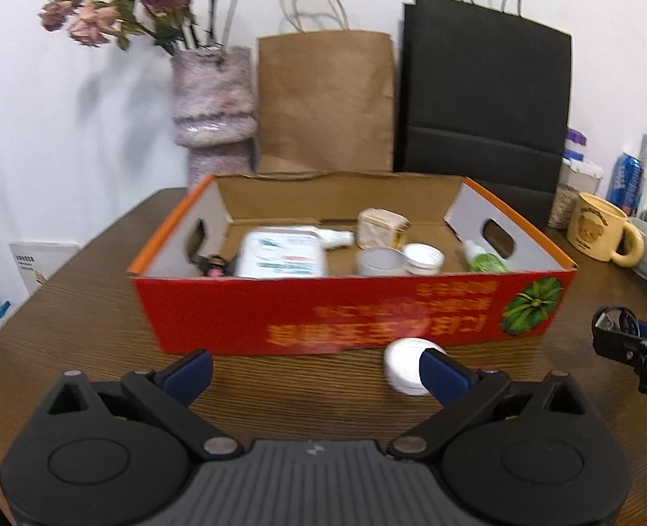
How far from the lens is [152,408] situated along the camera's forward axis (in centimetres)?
6.8

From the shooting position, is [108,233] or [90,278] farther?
[108,233]

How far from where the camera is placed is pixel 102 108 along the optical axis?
506 millimetres

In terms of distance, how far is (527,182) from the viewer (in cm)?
40.0

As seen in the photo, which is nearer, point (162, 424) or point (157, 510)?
point (157, 510)

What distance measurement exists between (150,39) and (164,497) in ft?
2.22

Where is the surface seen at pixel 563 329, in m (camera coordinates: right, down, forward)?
(0.228, 0.061, 0.241)

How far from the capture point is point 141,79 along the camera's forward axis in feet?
1.56

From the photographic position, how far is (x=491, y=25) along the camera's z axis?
305 millimetres

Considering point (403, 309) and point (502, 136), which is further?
point (502, 136)

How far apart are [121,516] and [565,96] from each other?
0.56 meters

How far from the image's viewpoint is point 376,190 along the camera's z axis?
15.45 inches

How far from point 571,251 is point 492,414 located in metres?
0.45

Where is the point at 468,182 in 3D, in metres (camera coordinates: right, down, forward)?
(0.186, -0.103, 0.378)

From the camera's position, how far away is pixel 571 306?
0.27m

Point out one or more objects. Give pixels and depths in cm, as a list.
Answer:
- little green bottle (481,259): 29.2 cm
- red box (319,316): 19.8 cm
- grey roll (379,262): 28.7 cm
- white bottle (281,257): 22.7 cm
- white cap (405,365): 19.5 cm
- small cream cube (382,229): 32.5 cm

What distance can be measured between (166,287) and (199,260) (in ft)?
0.31

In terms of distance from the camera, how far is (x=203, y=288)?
181 mm
